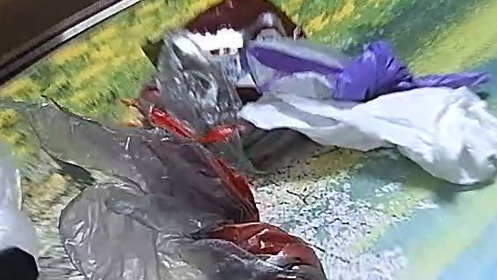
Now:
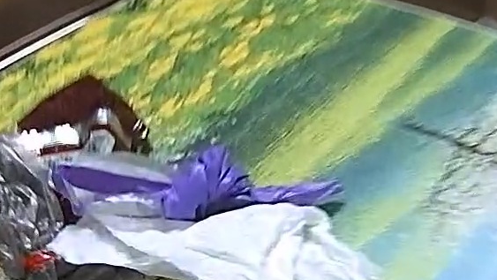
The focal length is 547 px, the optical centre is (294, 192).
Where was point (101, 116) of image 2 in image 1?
[267, 19]
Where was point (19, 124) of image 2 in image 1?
[186, 28]
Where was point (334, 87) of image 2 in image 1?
[466, 7]
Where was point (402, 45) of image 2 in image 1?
out of view
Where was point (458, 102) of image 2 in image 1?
out of view
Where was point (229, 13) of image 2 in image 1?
out of view
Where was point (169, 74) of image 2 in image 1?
out of view
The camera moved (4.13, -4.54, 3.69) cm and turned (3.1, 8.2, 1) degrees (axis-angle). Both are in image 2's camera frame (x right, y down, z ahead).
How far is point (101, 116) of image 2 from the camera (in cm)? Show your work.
Match in image 1: (267, 19)
Lens distortion: too large to triangulate
Estimated depth: about 28.7 cm
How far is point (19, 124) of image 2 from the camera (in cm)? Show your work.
Match in image 1: (186, 28)
Lens distortion: too large to triangulate
Estimated depth: about 29.5 cm
